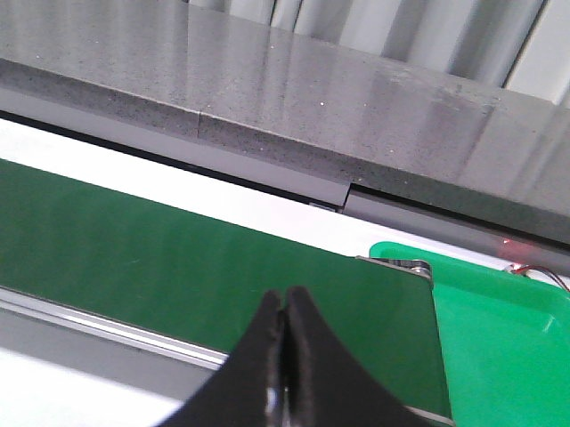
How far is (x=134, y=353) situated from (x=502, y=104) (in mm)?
913

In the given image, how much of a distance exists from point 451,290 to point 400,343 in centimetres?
20.5

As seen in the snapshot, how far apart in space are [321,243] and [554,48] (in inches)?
32.53

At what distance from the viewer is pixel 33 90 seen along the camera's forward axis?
61.1 cm

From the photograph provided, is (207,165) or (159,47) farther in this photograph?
(159,47)

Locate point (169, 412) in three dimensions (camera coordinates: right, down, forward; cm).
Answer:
(-8.7, 16.1, 34.1)

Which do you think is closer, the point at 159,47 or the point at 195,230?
the point at 195,230

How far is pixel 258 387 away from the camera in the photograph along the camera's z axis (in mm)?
70

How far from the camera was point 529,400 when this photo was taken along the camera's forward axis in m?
0.421

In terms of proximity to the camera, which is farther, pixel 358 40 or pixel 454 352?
pixel 358 40

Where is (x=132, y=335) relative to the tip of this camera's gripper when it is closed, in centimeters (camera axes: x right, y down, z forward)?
(-11.1, 6.4, 20.1)

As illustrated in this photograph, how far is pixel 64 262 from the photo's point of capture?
1.157 feet

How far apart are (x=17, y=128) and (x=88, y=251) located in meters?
0.363

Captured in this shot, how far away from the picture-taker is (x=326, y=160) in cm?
58.5

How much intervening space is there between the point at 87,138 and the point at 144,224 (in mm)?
300

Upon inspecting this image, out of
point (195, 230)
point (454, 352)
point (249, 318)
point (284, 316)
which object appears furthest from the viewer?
point (454, 352)

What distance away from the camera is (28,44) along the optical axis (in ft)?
2.116

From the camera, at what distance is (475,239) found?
612mm

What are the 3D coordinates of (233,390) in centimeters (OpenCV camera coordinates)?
(-0.8, 2.9, 6.9)

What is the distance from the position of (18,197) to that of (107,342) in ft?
0.579

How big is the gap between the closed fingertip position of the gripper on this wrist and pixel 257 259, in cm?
29.0

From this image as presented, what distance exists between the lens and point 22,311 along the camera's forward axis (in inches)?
12.73

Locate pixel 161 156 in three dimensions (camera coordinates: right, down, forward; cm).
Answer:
(-17.4, -6.8, 63.7)

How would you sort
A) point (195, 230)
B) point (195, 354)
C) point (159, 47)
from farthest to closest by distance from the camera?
point (159, 47) → point (195, 230) → point (195, 354)

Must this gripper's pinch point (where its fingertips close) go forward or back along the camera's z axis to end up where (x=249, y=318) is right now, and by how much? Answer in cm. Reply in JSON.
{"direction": "forward", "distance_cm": 22.9}

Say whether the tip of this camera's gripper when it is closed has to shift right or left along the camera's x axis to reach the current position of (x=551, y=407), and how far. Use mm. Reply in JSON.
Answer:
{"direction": "right", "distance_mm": 253}

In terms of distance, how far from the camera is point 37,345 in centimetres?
35.0
